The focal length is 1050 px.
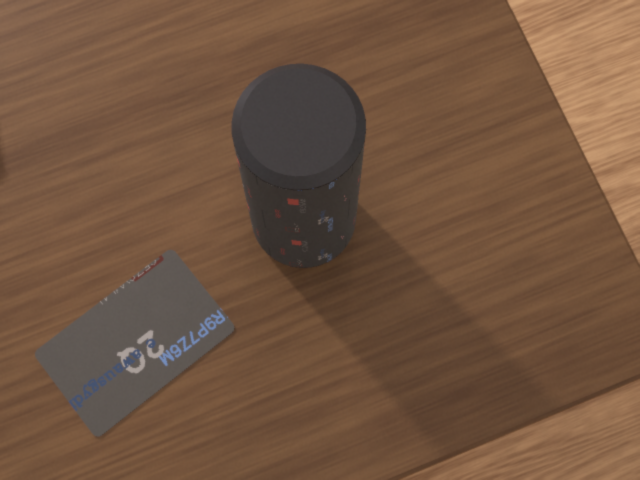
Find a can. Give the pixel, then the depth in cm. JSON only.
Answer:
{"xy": [300, 161], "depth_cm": 40.6}

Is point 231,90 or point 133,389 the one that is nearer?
point 133,389

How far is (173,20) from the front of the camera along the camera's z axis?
0.570 meters

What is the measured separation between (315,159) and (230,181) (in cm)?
14.6

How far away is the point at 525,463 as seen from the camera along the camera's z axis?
1.217 metres

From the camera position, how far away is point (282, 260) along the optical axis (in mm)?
522

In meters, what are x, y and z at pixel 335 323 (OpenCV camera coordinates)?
(0.008, 0.042, 0.525)

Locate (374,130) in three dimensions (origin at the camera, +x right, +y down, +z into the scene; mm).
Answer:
(29, -57, 553)

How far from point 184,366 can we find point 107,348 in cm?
3.9

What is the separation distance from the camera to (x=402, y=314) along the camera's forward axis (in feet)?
1.728

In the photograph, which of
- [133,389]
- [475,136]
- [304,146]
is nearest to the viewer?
[304,146]

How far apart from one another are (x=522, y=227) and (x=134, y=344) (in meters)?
0.204

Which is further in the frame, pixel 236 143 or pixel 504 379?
pixel 504 379

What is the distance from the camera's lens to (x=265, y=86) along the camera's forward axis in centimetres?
41.4

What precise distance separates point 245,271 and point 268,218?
0.079 metres

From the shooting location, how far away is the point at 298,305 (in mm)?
528

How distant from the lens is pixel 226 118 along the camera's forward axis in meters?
0.555

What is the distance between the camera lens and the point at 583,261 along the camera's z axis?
53.4 cm
